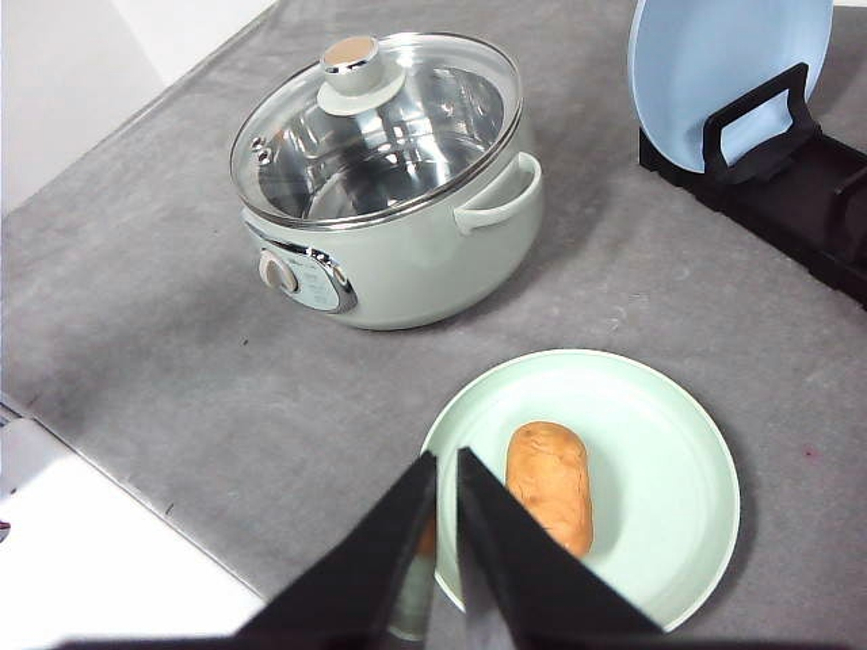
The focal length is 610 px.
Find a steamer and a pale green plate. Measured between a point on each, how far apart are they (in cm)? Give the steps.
Steamer: at (408, 264), depth ≈ 44.3 cm
Pale green plate: at (650, 408), depth ≈ 41.8 cm
Offset across the image ≈ 19.5 cm
Depth offset = 44.3 - 41.8 = 2.5 cm
Straight-line distance = sqrt(offset across the image^2 + depth offset^2) = sqrt(19.5^2 + 2.5^2) = 19.7 cm
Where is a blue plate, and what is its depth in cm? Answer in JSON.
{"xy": [725, 61], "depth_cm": 51.4}
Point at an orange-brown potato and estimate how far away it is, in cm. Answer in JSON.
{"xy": [552, 485], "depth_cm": 35.8}
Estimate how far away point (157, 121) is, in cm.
86.8
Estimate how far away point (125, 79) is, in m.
1.500
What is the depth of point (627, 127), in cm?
62.0
